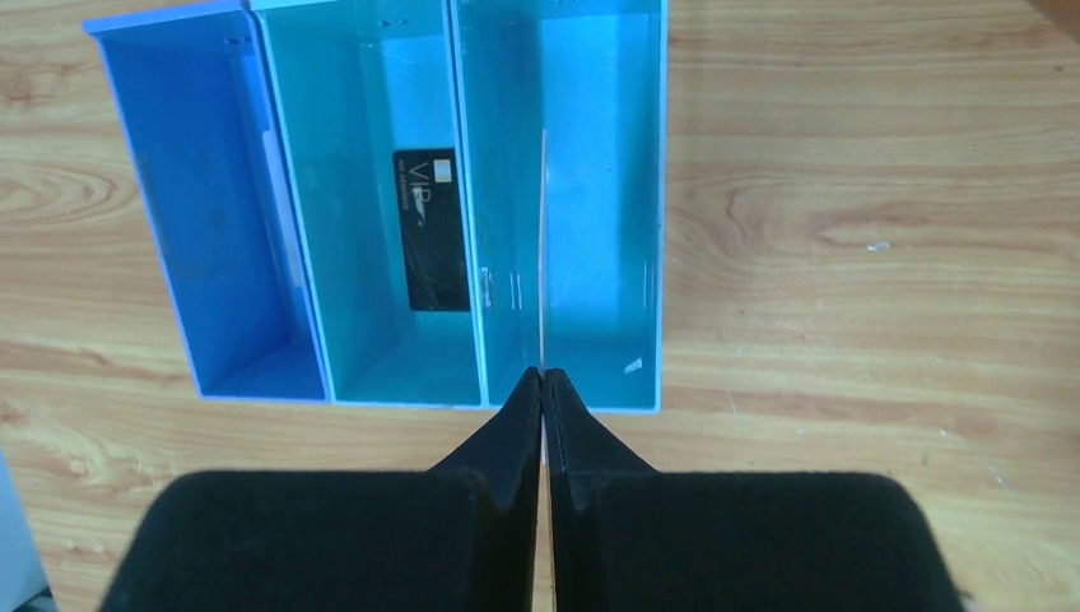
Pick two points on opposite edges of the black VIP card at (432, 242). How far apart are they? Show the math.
Actual size ~ 8.4 cm
Opposite edges: (423, 150), (440, 310)
Size in pixels = sqrt((440 - 423)**2 + (310 - 150)**2) = 161 px
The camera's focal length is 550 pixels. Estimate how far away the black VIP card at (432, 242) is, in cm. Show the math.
Distance = focal length * actual size / size in pixels = 550 * 8.4 / 161 = 28.7 cm
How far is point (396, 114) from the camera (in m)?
0.277
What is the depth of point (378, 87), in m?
0.274
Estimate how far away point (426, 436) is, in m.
0.338
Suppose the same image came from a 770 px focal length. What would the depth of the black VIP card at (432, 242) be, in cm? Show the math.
Distance = focal length * actual size / size in pixels = 770 * 8.4 / 161 = 40.2 cm
